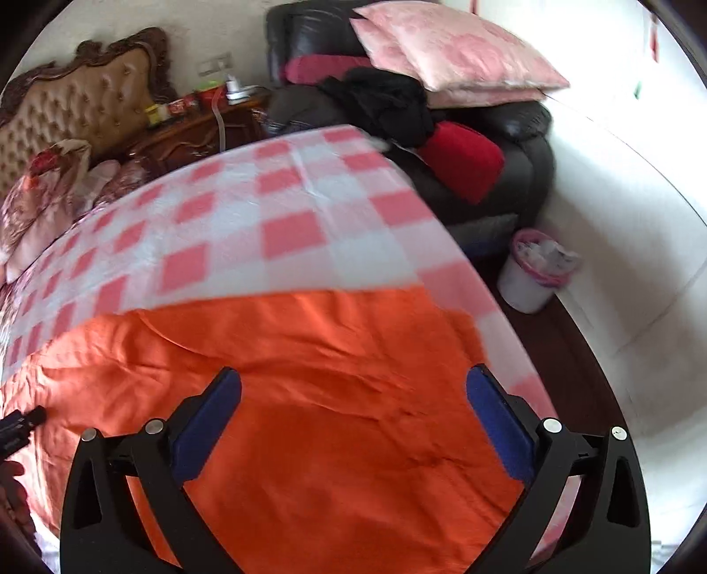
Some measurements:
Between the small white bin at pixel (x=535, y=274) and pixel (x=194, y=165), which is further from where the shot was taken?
Looks like the small white bin at pixel (x=535, y=274).
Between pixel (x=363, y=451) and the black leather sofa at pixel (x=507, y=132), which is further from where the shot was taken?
Looks like the black leather sofa at pixel (x=507, y=132).
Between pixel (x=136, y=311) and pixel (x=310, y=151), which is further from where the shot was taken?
Looks like pixel (x=310, y=151).
